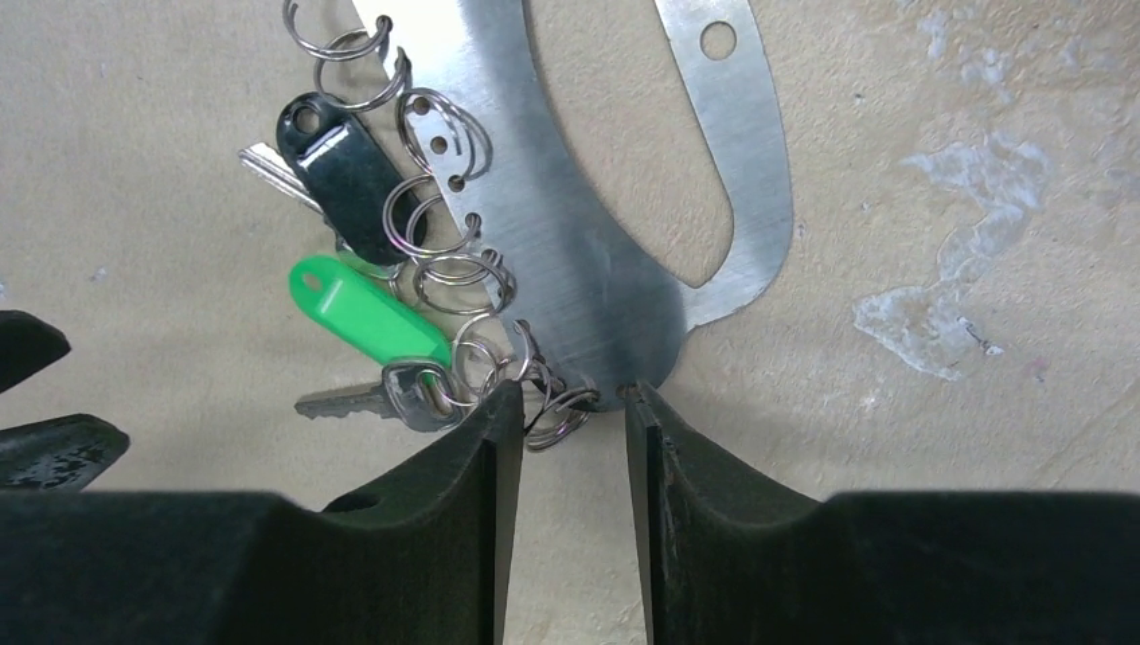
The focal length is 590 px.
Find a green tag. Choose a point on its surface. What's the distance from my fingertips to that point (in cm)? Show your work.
Where the fingertips would meet: at (574, 392), depth: about 15.0 cm
Green tag: at (338, 298), depth: about 15.7 cm
Ahead = object depth - fingertip depth = 15.7 - 15.0 = 0.7 cm
Right of the fingertips: about -6.4 cm
Down from the fingertips: about -2.4 cm
Total distance = sqrt(ahead^2 + right^2 + down^2) = sqrt(0.7^2 + (-6.4)^2 + (-2.4)^2) = 6.9 cm
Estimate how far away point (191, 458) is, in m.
0.187
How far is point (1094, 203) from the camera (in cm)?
13.3
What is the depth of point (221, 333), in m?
0.173
